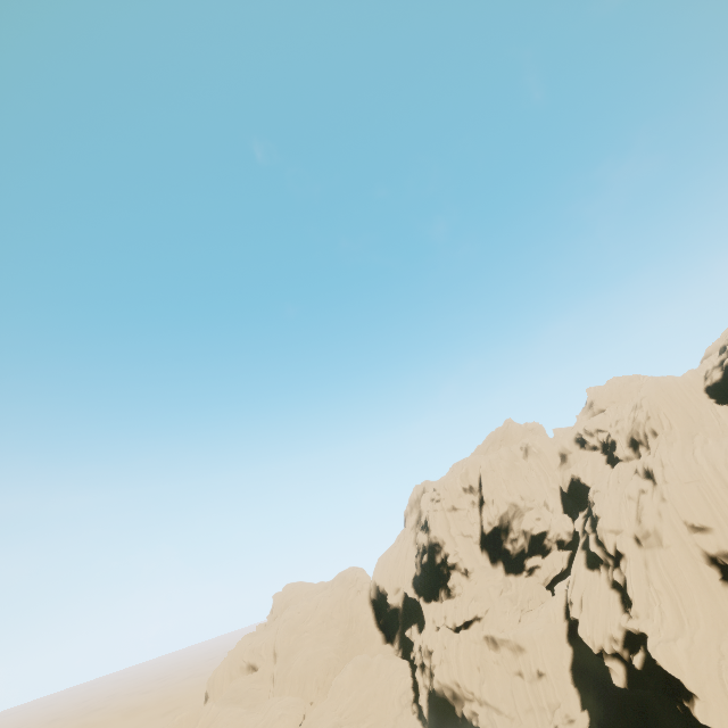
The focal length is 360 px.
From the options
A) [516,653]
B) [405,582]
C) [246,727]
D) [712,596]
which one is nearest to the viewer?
[712,596]

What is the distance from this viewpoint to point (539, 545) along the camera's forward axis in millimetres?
59062

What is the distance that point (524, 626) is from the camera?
49.8 metres

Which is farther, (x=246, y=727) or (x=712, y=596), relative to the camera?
(x=246, y=727)

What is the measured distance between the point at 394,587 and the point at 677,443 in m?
54.0

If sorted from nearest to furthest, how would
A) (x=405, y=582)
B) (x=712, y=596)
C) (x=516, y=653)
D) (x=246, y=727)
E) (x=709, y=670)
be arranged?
(x=709, y=670), (x=712, y=596), (x=516, y=653), (x=246, y=727), (x=405, y=582)

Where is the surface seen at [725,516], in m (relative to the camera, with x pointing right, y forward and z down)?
(35.56, 35.84, 15.07)

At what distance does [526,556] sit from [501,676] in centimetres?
1789

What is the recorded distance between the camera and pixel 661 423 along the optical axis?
47.9 metres

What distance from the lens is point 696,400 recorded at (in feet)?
168

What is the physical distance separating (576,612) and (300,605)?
185 feet

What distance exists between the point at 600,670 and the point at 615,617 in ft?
25.2

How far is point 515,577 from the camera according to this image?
5884 centimetres

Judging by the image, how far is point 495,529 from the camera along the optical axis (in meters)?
56.3

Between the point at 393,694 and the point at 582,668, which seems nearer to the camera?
the point at 582,668

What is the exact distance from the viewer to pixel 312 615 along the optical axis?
76.7 m

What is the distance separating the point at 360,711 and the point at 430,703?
1202cm

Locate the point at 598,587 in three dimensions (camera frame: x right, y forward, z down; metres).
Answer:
(28.49, 44.16, 27.11)

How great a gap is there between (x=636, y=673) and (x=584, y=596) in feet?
30.9

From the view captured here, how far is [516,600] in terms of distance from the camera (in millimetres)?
56031

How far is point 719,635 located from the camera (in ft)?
106

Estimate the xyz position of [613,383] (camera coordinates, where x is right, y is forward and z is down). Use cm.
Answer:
(5080, 7406, 405)

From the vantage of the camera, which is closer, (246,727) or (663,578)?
(663,578)
